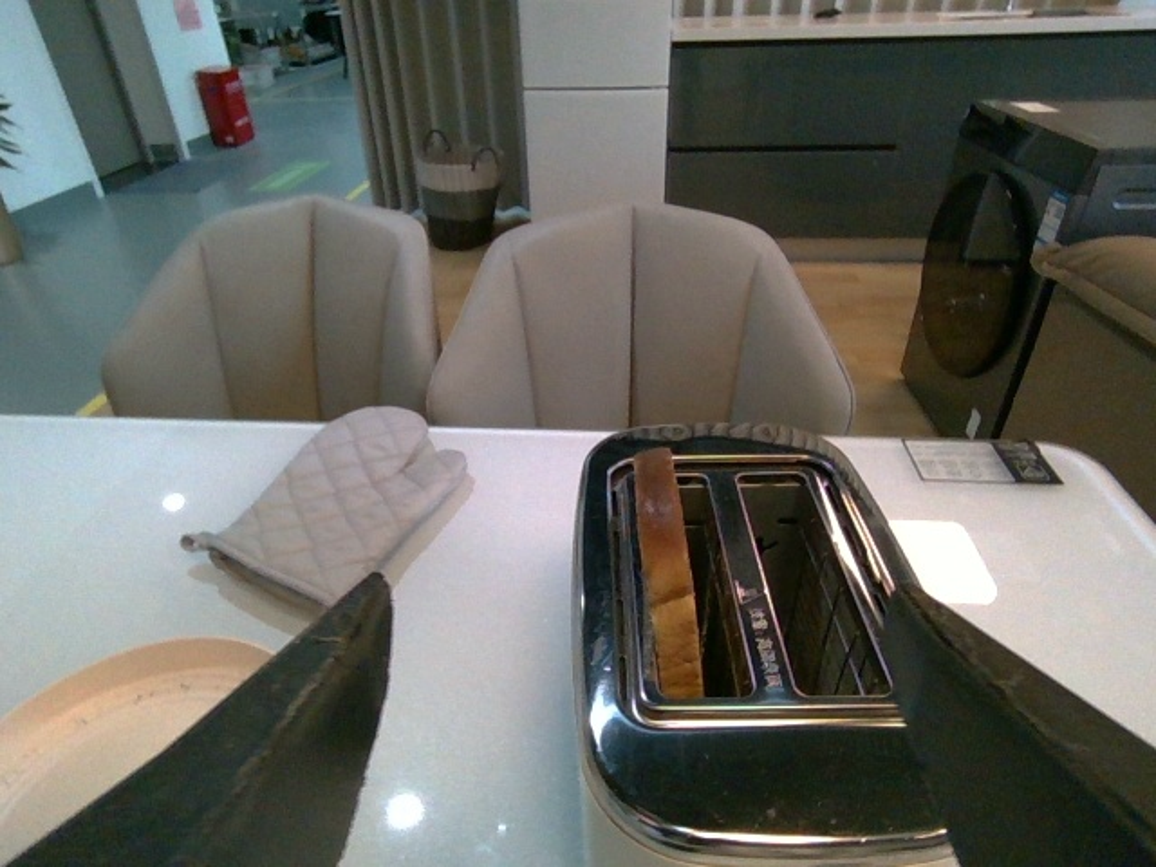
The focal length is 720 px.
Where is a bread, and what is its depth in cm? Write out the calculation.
Location: (665, 575)
Opposite edges: (642, 577), (690, 572)
Size in the image = √((690 − 642)² + (577 − 572)²) = 48 px
Real size ≈ 2.1 cm
Distance = focal length × real size / size in the image = 720 × 2.1 / 48 = 31.5 cm
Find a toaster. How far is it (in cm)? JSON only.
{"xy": [750, 759], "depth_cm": 25.0}
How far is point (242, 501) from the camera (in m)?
0.683
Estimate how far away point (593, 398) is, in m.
0.924
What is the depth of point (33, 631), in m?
0.549
